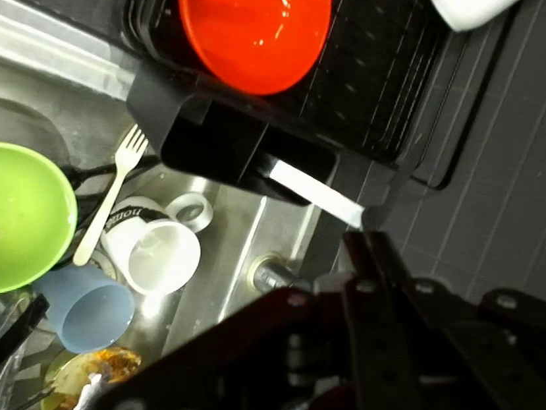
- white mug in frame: Yes
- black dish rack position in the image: (367,86)
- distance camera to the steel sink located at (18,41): 14.6 inches
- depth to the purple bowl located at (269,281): No purple bowl visible
